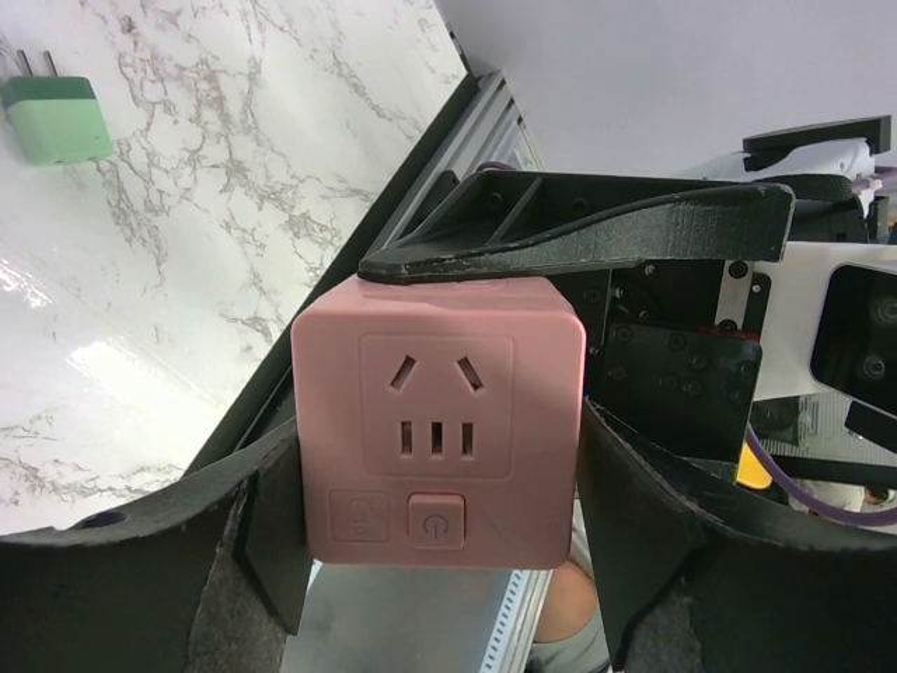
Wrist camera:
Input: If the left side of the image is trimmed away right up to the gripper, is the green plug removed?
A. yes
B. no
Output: A
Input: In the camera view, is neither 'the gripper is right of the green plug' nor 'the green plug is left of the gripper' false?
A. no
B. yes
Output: B
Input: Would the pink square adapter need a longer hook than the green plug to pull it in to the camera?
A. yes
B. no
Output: B
